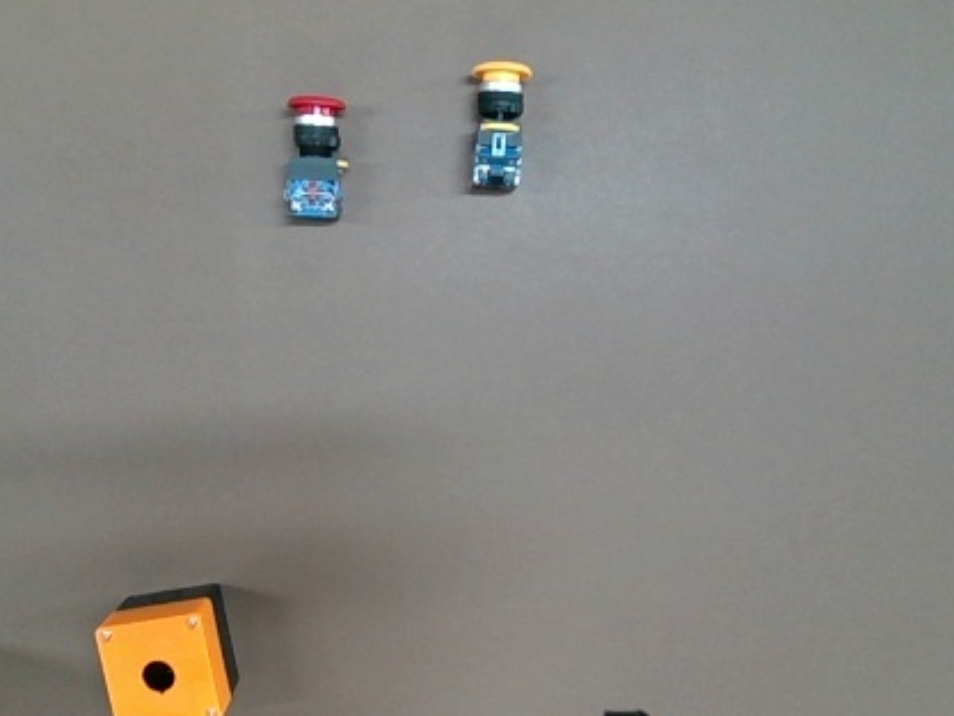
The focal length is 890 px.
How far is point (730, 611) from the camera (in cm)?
63.6
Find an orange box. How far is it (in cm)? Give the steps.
Location: (163, 643)
Edge pixels: (103, 674), (231, 649)
Span in the image = sqrt((231 - 103)**2 + (674 - 649)**2) = 130 px
Actual span ~ 8.5 cm
Depth = focal length * actual span / span in the image = 890 * 8.5 / 130 = 58.2 cm
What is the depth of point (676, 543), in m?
0.630
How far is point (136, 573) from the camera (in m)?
0.639
